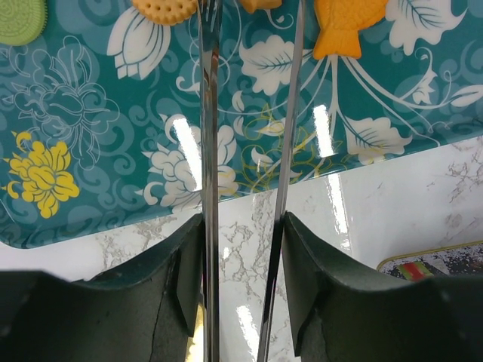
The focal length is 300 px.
Right or left: which way to slide the gripper toward the green cookie?
=> Left
is the gripper right of the tray seen at <99, 96>
(Y/N)
=> Y
What's the along-axis gap between the gripper tips and the green cookie, in centimetres?
=> Approx. 10.5 centimeters
By how much should the gripper move forward to bring its tips level with the tray seen at <99, 96>, in centimetres?
=> Approx. 8.7 centimeters
